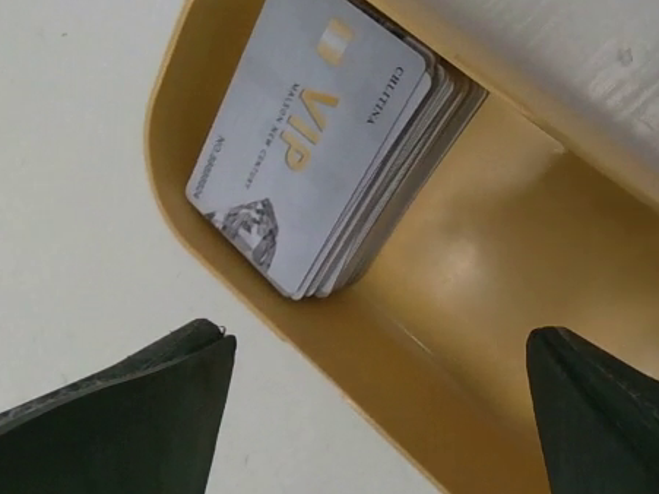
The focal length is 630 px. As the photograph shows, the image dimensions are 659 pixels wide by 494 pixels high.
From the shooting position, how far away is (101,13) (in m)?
0.274

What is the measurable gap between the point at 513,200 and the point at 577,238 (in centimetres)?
2.3

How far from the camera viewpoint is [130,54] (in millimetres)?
269

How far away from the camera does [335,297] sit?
0.717 ft

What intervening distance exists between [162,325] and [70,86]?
0.373 feet

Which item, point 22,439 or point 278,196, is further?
point 278,196

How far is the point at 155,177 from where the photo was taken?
21.5 centimetres

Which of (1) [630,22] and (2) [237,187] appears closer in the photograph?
(1) [630,22]

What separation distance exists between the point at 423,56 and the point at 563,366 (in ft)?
0.285

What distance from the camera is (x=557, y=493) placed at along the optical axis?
4.84 inches

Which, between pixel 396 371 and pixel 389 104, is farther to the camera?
pixel 396 371

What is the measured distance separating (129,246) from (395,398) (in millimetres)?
155

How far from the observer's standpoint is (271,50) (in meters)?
0.186

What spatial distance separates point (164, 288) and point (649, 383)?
22.6cm

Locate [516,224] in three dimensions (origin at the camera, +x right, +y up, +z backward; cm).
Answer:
(5.8, 0.7, -19.2)

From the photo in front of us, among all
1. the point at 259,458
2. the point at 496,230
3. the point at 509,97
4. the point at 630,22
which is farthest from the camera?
the point at 259,458

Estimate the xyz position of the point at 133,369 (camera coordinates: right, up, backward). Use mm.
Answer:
(-34, -22, -114)

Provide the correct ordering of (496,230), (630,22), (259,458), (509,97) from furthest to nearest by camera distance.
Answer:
(259,458), (496,230), (630,22), (509,97)

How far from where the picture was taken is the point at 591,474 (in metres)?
0.103

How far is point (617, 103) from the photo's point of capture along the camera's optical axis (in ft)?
0.563

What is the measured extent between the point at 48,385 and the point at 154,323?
0.099 metres

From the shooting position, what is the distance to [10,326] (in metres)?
0.360

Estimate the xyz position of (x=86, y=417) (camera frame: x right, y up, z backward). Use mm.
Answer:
(-34, -24, -92)
